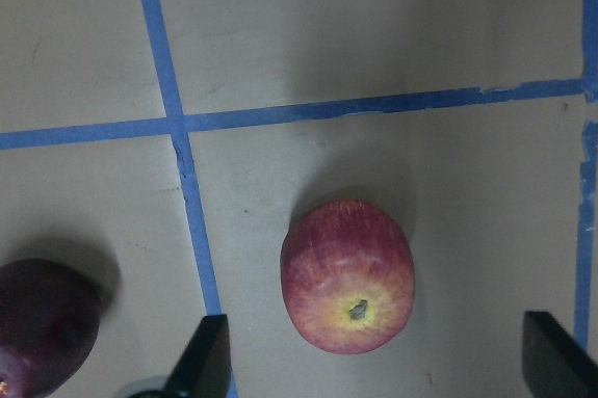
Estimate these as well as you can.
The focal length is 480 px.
- Would a leftward move of the gripper carry it away from the dark purple apple @ (49, 303)?
A) No
B) Yes
- A
- The red apple @ (345, 260) doesn't move. Which way, right or left, does the dark purple apple @ (49, 303) need to travel in the image to reach it?
A) left
B) right
- B
